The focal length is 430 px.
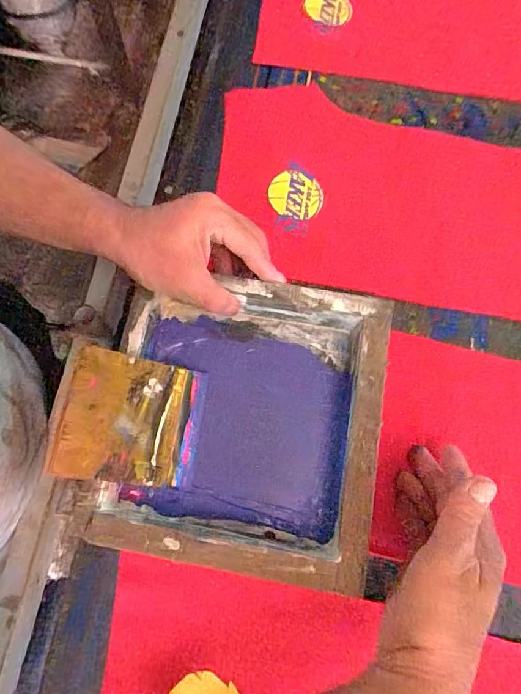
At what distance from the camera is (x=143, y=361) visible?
1.219ft

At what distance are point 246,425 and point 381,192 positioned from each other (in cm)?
32.2

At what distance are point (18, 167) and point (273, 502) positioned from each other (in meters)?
0.34

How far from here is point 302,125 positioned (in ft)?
1.68

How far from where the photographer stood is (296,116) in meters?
0.51

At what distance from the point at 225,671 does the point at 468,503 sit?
0.24 meters

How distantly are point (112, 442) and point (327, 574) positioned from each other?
195mm

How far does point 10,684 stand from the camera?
36.1 centimetres

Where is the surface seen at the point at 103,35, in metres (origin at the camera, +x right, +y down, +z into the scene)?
(-0.605, -1.196, 1.666)

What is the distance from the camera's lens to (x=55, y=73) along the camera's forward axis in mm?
1547

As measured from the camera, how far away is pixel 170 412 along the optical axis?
380mm

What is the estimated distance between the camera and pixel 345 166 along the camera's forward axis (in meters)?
0.52

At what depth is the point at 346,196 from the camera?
1.769ft

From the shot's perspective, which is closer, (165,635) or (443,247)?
(165,635)

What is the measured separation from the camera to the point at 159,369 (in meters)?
0.38

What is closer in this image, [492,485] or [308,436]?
[492,485]

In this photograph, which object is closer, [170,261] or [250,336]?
[170,261]

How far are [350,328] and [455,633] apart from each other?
24.8 cm

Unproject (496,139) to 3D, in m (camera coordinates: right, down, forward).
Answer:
(0.268, -0.236, 0.494)

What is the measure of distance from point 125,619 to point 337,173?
1.683 feet

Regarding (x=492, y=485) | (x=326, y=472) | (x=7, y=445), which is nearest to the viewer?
(x=492, y=485)

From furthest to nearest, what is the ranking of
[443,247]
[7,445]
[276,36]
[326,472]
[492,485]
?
[276,36] → [443,247] → [326,472] → [7,445] → [492,485]

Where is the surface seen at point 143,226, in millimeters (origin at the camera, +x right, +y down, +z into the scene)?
(-94, -97, 348)
